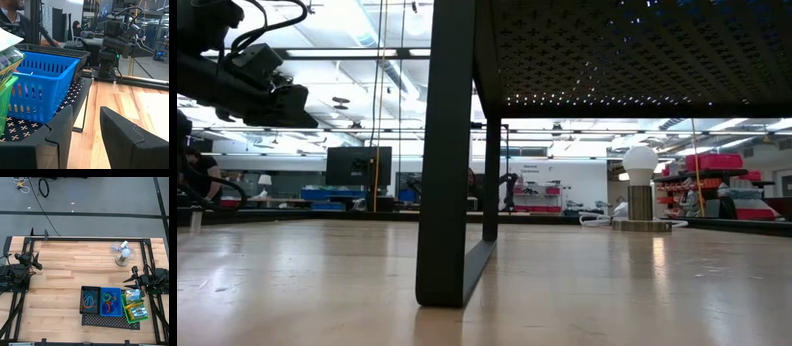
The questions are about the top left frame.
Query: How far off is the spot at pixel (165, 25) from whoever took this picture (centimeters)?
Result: Looks like 505.4 centimeters.
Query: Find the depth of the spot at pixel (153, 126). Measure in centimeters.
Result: It's roughly 44.1 centimeters from the lens.
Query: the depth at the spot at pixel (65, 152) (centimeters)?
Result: It's roughly 7.6 centimeters from the lens.
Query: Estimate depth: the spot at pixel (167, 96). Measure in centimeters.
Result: I'd estimate 68.3 centimeters.
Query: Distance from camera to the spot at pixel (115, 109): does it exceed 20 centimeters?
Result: Yes.
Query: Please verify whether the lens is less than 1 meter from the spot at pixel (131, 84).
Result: Yes.
